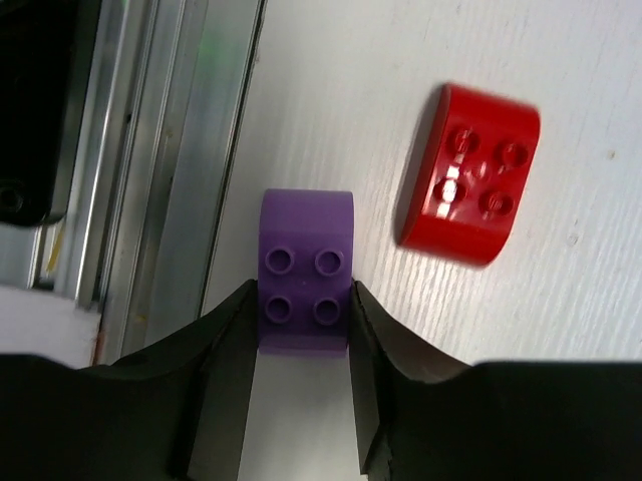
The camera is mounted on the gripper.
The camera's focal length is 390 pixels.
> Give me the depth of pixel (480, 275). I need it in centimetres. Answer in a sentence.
Pixel (480, 275) appears at a camera distance of 14.8 cm.
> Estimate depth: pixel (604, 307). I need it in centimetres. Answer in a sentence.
The distance from the camera to pixel (604, 307) is 14.9 cm.
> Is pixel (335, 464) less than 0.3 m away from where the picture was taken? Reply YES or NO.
YES
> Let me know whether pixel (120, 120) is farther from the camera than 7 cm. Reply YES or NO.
YES
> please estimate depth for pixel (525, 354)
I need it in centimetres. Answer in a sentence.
Seen from the camera, pixel (525, 354) lies at a depth of 15.1 cm.
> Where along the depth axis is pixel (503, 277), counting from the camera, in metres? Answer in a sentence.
Pixel (503, 277) sits 0.148 m from the camera.
